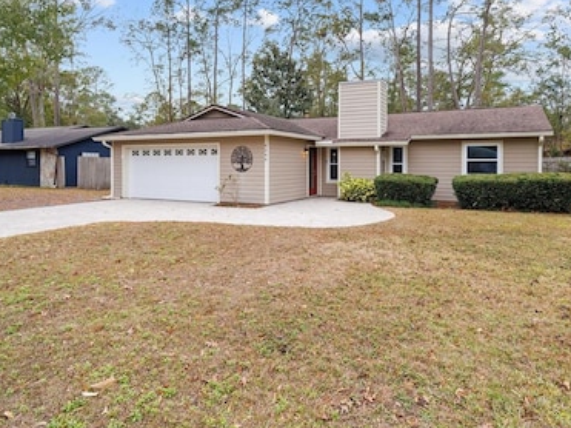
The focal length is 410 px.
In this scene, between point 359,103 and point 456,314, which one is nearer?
point 456,314

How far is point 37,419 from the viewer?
2866 millimetres

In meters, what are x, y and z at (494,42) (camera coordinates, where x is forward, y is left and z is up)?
(23.58, -13.05, 10.71)

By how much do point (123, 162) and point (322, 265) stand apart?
1177cm

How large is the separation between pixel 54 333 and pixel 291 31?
25949mm

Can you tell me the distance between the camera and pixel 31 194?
56.6 feet

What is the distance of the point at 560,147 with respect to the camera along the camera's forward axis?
22835mm

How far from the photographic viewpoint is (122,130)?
22.5 metres

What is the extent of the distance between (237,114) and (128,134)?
12.8 ft

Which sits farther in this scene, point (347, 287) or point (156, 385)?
point (347, 287)

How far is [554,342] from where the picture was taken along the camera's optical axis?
3.42 meters

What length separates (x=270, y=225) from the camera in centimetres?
896

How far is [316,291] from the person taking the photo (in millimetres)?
4625

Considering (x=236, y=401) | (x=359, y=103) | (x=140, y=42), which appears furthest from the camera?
(x=140, y=42)

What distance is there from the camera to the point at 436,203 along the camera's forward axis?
13.1m

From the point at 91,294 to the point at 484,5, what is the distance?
80.6ft

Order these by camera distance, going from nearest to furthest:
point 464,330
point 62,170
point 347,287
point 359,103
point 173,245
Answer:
1. point 464,330
2. point 347,287
3. point 173,245
4. point 359,103
5. point 62,170

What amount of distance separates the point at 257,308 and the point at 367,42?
82.4 feet

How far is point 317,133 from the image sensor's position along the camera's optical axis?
16.1 meters

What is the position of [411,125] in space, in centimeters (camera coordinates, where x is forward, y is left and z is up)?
(1460, -470, 332)

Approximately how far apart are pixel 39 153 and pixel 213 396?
74.7ft

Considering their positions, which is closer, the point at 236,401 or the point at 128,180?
the point at 236,401

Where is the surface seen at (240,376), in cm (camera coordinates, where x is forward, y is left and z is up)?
(317, 31, -116)
